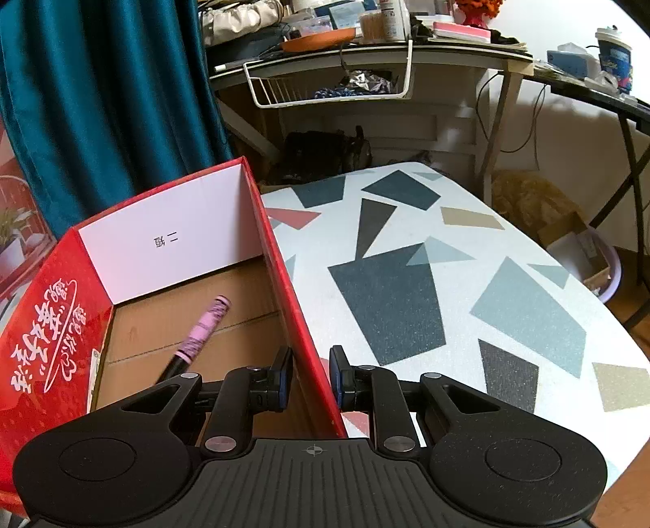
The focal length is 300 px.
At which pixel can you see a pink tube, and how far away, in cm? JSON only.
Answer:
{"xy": [203, 329], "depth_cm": 24.5}

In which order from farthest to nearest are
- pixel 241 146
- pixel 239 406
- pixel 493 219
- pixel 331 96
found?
pixel 241 146 → pixel 331 96 → pixel 493 219 → pixel 239 406

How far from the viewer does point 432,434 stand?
2.79 inches

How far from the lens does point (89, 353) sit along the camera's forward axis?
217 mm

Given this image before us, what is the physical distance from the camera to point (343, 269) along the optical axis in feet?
1.082

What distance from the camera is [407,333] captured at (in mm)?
249

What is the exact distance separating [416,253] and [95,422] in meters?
0.331

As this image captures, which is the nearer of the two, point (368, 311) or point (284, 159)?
point (368, 311)

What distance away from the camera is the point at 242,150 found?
0.897 metres

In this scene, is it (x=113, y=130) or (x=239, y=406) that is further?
(x=113, y=130)

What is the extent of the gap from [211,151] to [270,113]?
477 millimetres

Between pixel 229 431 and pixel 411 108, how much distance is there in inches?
44.27

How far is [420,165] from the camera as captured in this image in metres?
0.534

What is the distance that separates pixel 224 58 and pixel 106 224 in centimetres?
56.4

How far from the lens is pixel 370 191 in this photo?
0.469 m

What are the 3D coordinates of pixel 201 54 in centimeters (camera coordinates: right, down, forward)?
(-23.7, -49.8, 48.8)

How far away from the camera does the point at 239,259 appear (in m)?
0.342

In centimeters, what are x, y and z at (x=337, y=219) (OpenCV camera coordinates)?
(3.6, -8.8, 41.5)
